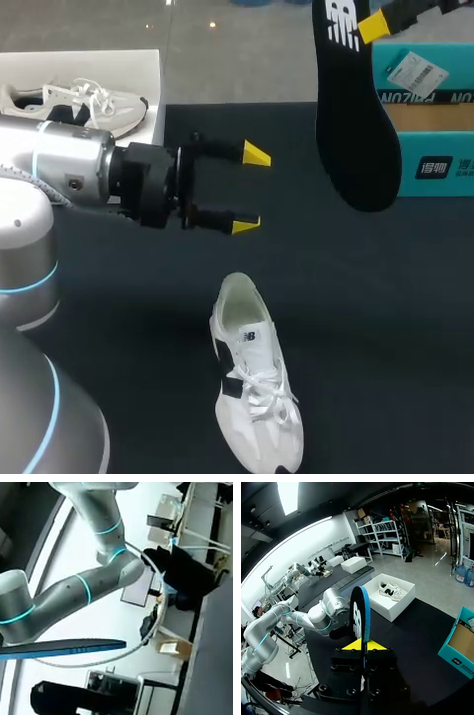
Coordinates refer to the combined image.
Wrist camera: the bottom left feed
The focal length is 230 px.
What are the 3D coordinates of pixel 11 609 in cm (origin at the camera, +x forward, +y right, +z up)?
(44.6, -22.1, -1.4)

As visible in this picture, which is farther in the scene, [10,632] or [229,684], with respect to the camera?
[229,684]

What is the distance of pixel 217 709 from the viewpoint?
21.67 inches

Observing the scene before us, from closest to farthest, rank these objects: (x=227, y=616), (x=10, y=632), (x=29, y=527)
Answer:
(x=10, y=632) < (x=227, y=616) < (x=29, y=527)

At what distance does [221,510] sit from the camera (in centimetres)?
371.9

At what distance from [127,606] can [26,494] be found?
2.49m

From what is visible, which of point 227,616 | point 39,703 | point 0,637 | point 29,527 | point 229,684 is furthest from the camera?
point 29,527

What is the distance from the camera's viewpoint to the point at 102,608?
3284 millimetres

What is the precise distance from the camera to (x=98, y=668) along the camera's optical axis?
3.08 m

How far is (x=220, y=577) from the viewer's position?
2842mm

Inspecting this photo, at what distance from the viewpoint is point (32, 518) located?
10.553 ft

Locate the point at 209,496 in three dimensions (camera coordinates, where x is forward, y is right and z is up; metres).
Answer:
(3.834, 1.667, 2.032)

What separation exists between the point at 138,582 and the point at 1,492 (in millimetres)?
2460

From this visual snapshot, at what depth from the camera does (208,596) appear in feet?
3.14

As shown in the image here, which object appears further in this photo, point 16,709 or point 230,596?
point 16,709

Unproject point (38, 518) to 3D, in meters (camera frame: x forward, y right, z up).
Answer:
(3.220, -1.203, 1.250)

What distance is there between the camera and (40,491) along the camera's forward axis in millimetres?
3309

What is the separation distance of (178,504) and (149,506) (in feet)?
1.64

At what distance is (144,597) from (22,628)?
2.84 m

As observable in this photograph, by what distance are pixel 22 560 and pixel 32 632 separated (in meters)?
2.92

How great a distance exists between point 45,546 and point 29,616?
116.74 inches

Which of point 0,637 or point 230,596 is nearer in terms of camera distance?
point 230,596

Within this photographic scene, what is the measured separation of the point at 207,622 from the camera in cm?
87.7
